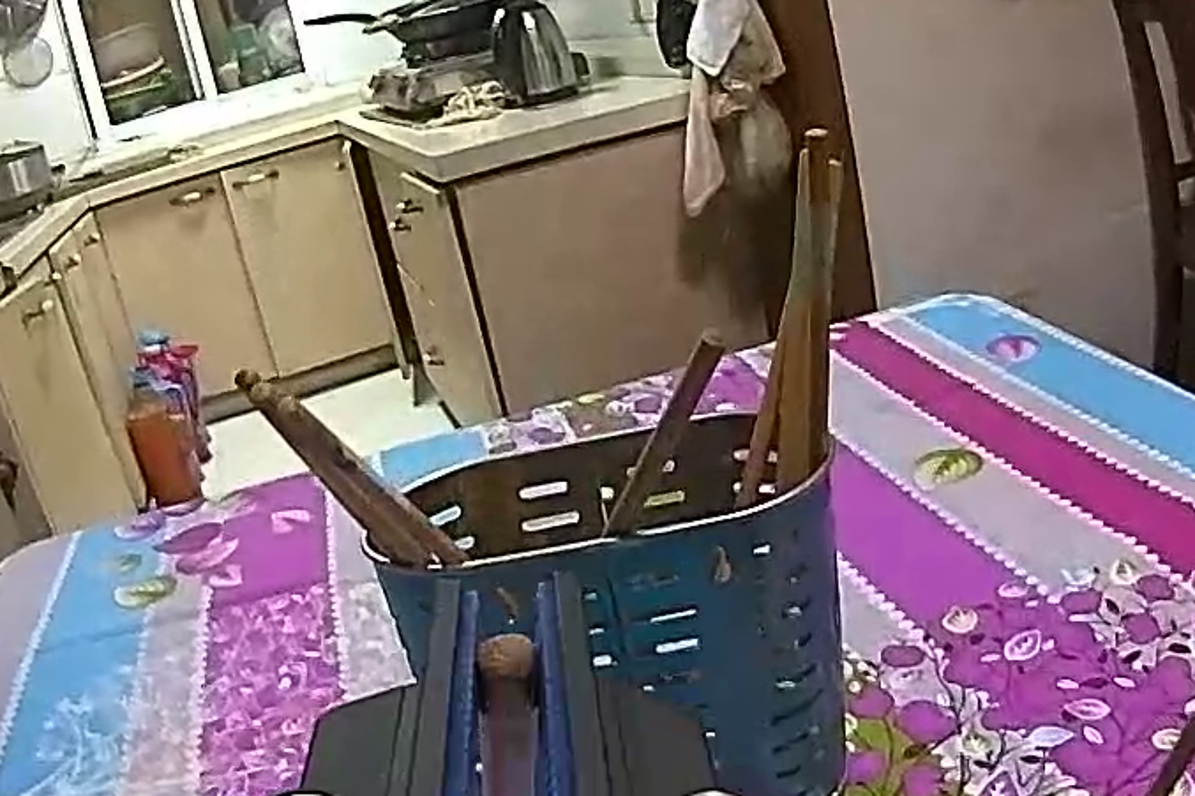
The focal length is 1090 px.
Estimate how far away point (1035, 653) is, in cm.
41.0
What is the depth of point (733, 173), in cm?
171.1
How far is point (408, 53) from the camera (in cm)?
257.7
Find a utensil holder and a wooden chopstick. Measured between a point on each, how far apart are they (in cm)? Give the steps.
Utensil holder: pixel (713, 606), depth ≈ 32.8 cm
Wooden chopstick: pixel (399, 526), depth ≈ 31.8 cm
Difference in the image plane ≈ 10.1 cm
Depth difference = 32.8 - 31.8 = 1.0 cm
Straight-line distance = √(difference in the image plane² + depth difference²) = √(10.1² + 1.0²) = 10.1 cm
